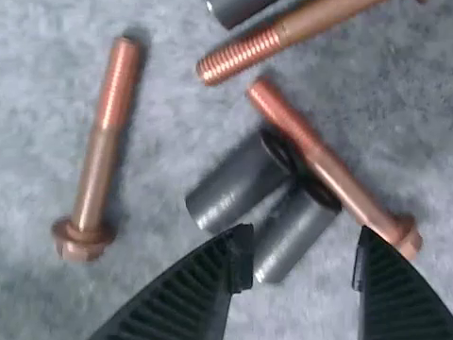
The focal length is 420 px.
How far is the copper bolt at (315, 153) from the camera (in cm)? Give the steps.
Actual size ~ 7.4 cm
Edge pixels: (250, 90), (417, 251)
Size in pixels = sqrt((417 - 250)**2 + (251 - 90)**2) = 232 px
Depth = focal length * actual size / size in pixels = 420 * 7.4 / 232 = 13.4 cm
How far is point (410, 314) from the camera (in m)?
0.094
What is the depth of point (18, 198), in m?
0.154
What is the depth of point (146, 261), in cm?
16.0
